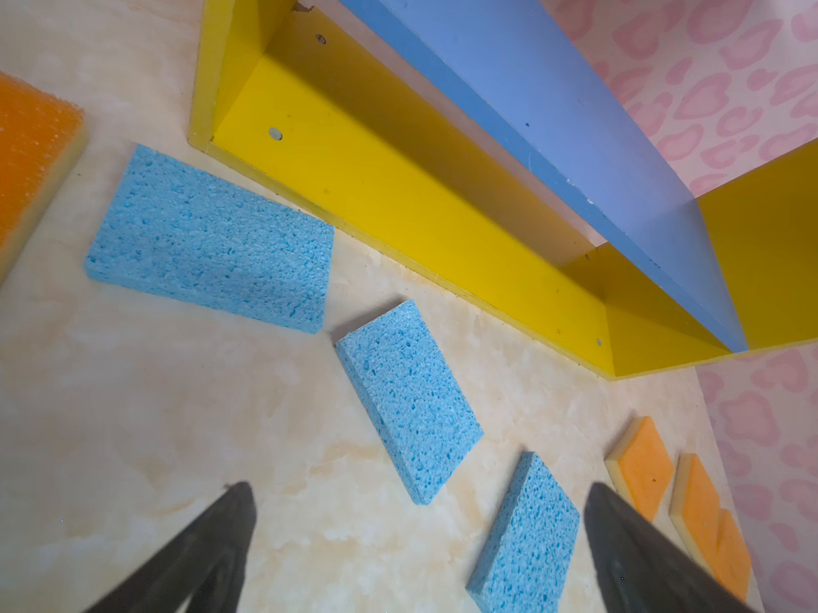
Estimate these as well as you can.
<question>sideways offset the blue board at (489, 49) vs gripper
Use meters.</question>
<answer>0.045 m to the right to line up with the blue board at (489, 49).</answer>
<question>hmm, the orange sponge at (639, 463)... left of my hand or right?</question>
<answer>Right, judging by the image.</answer>
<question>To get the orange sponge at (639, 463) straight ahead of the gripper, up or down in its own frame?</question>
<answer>To aim directly at the orange sponge at (639, 463), the end effector must shift, in its own frame, down.</answer>
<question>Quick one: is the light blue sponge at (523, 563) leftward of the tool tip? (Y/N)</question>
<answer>N</answer>
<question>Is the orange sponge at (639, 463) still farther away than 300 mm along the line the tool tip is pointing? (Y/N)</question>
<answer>N</answer>
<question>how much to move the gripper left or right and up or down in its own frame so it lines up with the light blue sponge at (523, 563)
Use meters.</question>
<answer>In the gripper frame, pointing the fingers straight at the light blue sponge at (523, 563) calls for a shift of 0.083 m to the right and 0.193 m down.</answer>
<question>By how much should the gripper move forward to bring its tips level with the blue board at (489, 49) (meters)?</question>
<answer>Estimated 0.180 m.</answer>
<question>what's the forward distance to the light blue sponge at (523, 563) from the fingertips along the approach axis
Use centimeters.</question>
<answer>The light blue sponge at (523, 563): 8.9 cm.</answer>
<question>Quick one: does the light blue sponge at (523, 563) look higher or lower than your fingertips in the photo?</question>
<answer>In the photo, the light blue sponge at (523, 563) appears lower than the fingertips.</answer>
